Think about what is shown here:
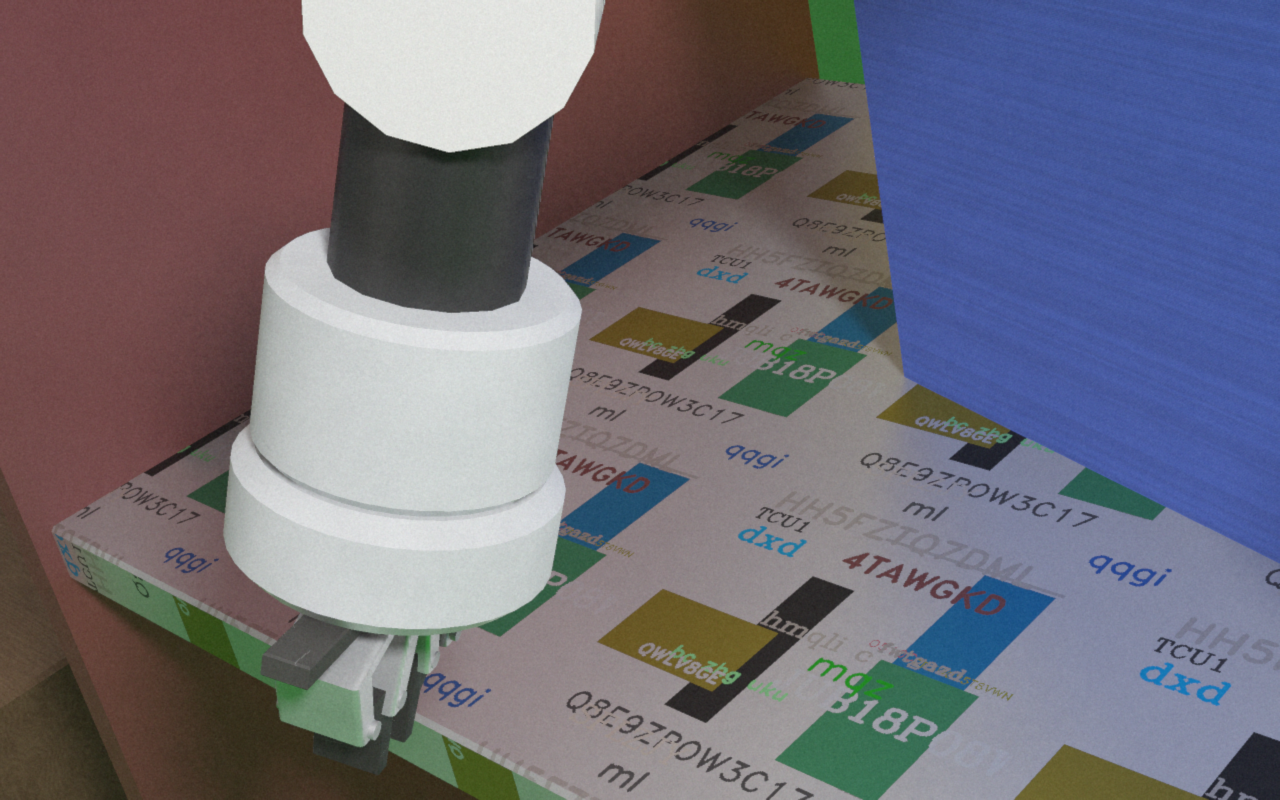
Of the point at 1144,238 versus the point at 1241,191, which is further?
the point at 1144,238

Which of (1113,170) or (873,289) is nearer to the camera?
(1113,170)

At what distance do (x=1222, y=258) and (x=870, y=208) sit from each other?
14.90 inches

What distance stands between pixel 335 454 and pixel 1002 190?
375 mm

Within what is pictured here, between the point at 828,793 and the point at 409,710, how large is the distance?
179mm

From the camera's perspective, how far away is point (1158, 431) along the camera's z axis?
66.2cm

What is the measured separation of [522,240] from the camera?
389mm

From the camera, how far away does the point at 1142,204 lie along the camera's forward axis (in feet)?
2.031

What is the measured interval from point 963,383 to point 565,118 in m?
0.344

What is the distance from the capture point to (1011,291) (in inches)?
27.74

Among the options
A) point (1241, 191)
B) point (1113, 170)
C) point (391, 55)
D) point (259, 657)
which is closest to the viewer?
point (391, 55)

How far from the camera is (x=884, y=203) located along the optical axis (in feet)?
2.480

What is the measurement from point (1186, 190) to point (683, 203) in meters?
0.452

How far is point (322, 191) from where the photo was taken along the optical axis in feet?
2.949

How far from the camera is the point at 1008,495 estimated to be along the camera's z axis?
70.3 cm

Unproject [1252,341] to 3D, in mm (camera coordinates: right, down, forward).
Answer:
(207, -20, 600)

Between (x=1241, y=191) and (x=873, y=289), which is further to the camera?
(x=873, y=289)

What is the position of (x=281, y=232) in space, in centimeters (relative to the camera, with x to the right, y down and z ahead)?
(-17.9, -8.3, 88.6)

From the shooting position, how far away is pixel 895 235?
29.88 inches

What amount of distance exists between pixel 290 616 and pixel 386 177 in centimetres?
38.8

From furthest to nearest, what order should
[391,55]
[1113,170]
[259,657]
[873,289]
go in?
[873,289]
[259,657]
[1113,170]
[391,55]

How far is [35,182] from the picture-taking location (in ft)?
2.577

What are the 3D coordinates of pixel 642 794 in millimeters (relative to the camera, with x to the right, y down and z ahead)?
(1, 131, 592)
